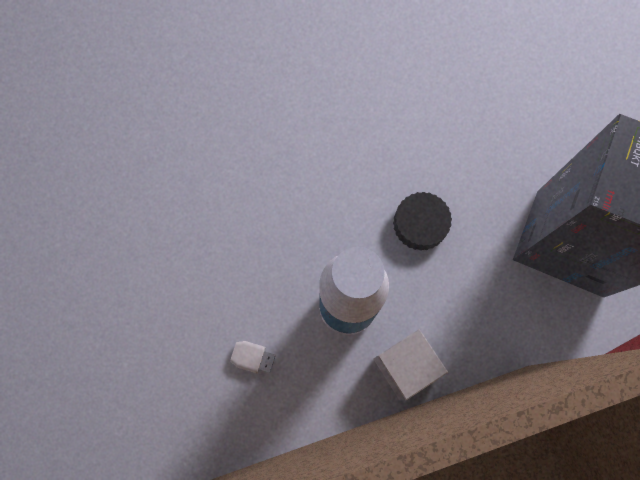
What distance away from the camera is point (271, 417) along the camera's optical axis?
42.8 cm

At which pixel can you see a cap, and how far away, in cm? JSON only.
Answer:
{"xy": [422, 221], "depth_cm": 45.3}

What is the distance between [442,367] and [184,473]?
20.4 cm

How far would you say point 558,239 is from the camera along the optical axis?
1.272 feet

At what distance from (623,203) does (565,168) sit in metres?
0.093

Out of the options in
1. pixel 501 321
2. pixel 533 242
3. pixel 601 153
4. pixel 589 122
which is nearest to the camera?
pixel 601 153

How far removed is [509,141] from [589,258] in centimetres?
13.7

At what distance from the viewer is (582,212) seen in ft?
1.113

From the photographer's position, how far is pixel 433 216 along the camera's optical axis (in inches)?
17.87

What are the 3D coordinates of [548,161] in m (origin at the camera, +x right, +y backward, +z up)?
(0.194, -0.483, 0.067)

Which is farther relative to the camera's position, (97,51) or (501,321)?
(97,51)

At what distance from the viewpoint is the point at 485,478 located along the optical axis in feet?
1.355

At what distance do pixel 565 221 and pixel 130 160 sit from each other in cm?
34.4

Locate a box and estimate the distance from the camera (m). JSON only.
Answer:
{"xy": [590, 215], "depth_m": 0.339}

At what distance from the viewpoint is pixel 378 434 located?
31.7 cm

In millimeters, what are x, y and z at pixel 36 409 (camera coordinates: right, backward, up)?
(-214, -430, -128)

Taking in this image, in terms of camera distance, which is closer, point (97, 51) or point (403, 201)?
point (403, 201)

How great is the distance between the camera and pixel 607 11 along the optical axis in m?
0.523

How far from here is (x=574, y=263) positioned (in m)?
0.414
